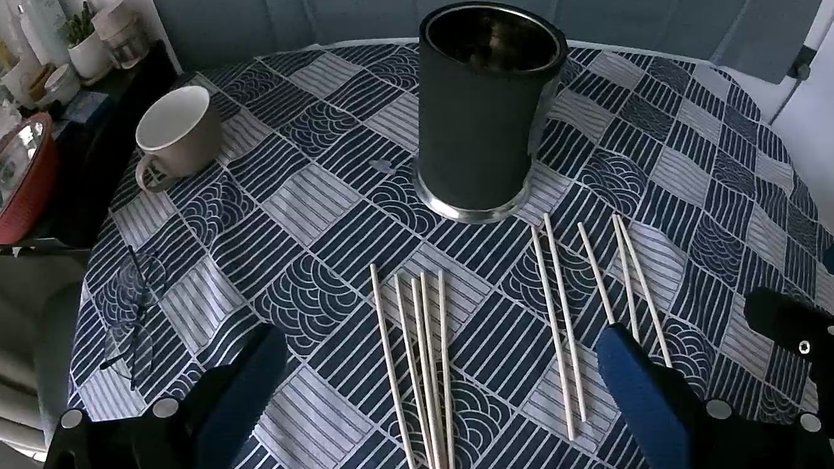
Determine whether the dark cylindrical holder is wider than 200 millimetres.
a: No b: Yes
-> a
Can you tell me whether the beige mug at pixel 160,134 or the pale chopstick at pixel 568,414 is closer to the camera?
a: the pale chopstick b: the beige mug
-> a
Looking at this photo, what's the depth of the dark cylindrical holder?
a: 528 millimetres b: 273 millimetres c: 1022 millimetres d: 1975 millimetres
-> b
